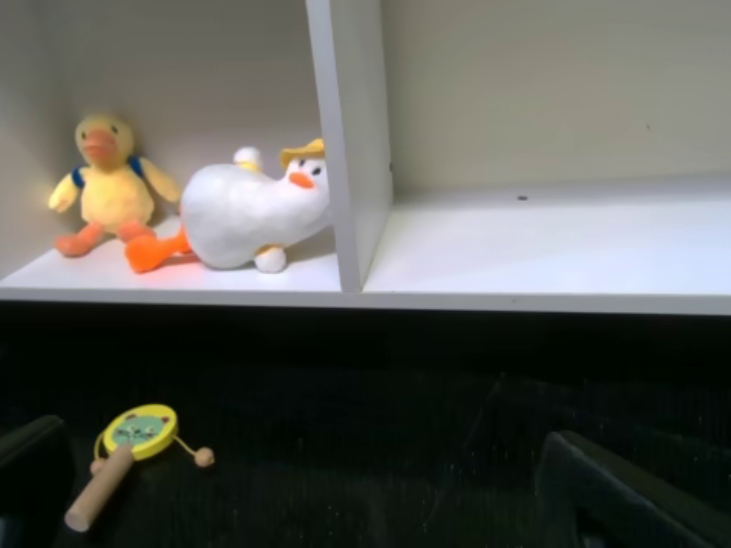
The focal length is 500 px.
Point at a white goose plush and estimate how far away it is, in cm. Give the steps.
Position in the image: (250, 213)
Edge pixels: (220, 164), (233, 267)
Apparent size = sqrt((233 - 220)^2 + (267 - 164)^2) = 104 px
Real size: about 7.6 cm
Depth = focal length * real size / apparent size = 500 * 7.6 / 104 = 36.5 cm
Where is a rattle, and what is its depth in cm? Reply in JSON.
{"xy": [138, 435], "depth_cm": 34.4}
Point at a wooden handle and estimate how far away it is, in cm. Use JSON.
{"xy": [85, 512], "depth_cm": 28.7}
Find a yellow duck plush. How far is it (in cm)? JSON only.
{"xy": [118, 202], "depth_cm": 45.8}
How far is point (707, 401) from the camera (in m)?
0.318
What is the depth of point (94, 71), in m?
0.483
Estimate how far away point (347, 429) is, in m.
0.341
